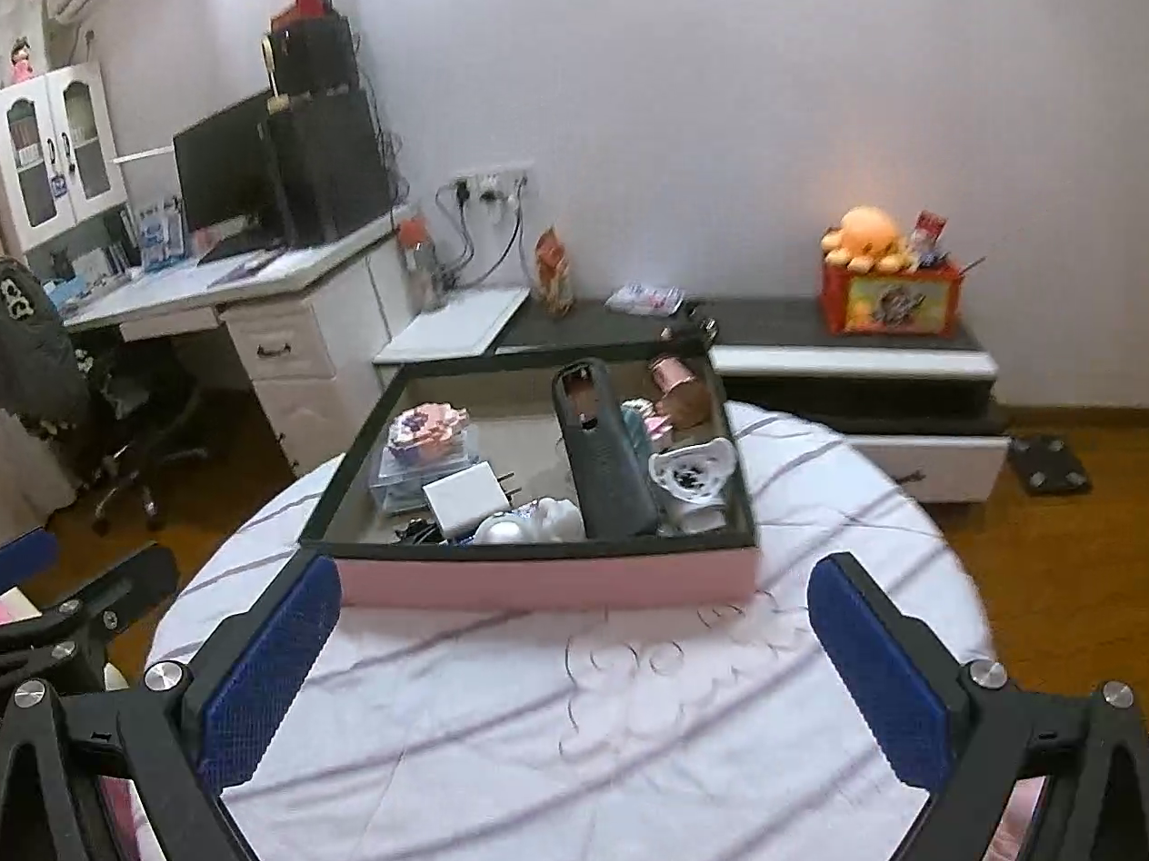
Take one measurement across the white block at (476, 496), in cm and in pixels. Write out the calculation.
Actual size ≈ 5.0 cm
Opposite edges: (432, 515), (500, 486)
Size in pixels = √((500 - 432)² + (515 - 486)²) = 74 px
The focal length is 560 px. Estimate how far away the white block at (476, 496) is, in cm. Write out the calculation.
Distance from the camera = focal length × actual size / size in pixels = 560 × 5.0 / 74 = 37.8 cm
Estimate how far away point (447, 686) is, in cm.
28.6
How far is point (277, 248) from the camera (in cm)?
134.9
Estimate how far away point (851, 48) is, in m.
1.016
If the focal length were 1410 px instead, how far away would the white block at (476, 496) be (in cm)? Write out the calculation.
Distance from the camera = focal length × actual size / size in pixels = 1410 × 5.0 / 74 = 95.3 cm
